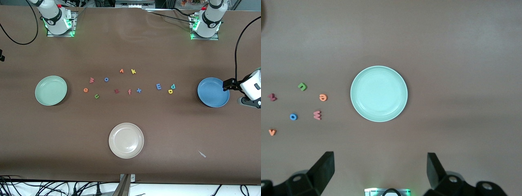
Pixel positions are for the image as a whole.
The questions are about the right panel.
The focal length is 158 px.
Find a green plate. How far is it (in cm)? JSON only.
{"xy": [379, 94], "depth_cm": 56.4}
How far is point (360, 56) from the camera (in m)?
0.540
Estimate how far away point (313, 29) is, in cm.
52.5
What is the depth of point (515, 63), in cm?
52.8
